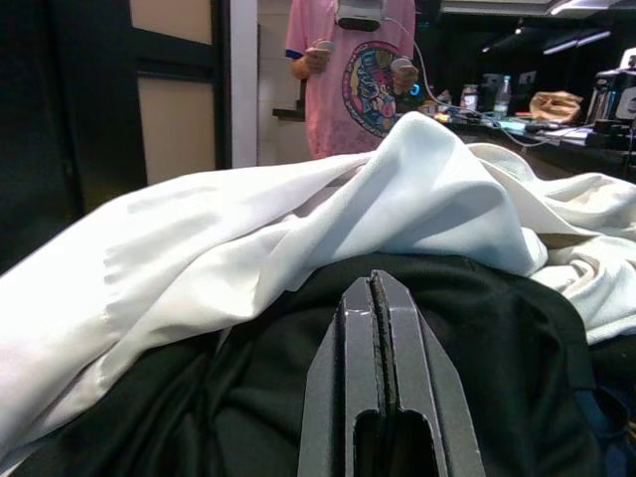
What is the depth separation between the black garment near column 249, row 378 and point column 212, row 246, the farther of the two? Point column 212, row 246 is 3.4 centimeters farther back.
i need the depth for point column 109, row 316 Estimated at 15.8 centimeters.
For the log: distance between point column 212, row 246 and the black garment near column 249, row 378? About 6.3 centimeters, straight-line.
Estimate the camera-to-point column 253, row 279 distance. 16.4 centimeters from the camera.
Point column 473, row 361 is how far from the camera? Depth: 12.7 centimeters.
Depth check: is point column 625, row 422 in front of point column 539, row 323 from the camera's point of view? No
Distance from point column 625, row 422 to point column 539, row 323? I get 7.6 centimeters.
